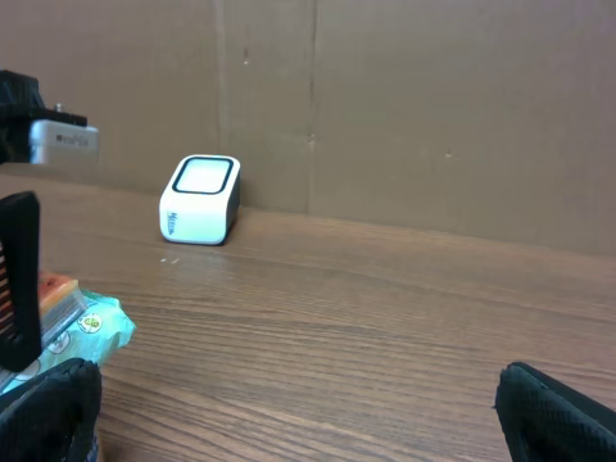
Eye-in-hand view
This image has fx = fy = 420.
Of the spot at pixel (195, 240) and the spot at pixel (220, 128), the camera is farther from the spot at pixel (220, 128).
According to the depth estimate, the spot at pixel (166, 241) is 554 mm from the camera.
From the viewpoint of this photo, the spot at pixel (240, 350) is 371 mm away.
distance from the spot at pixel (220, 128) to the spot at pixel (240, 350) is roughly 387 mm
